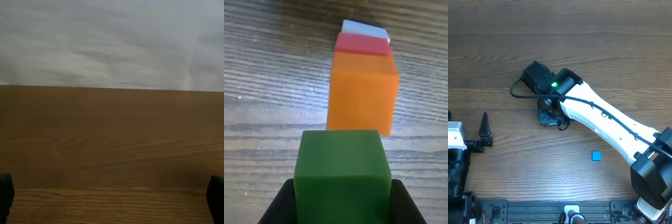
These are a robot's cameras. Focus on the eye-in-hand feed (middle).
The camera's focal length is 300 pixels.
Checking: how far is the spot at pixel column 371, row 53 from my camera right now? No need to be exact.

0.13 meters

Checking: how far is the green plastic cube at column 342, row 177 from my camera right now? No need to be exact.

0.08 meters

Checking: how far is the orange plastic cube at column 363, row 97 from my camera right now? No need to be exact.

0.12 meters

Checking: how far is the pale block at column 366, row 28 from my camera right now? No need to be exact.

0.17 meters

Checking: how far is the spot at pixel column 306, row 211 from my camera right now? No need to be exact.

0.09 meters

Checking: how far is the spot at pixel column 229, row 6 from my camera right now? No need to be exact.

0.18 meters

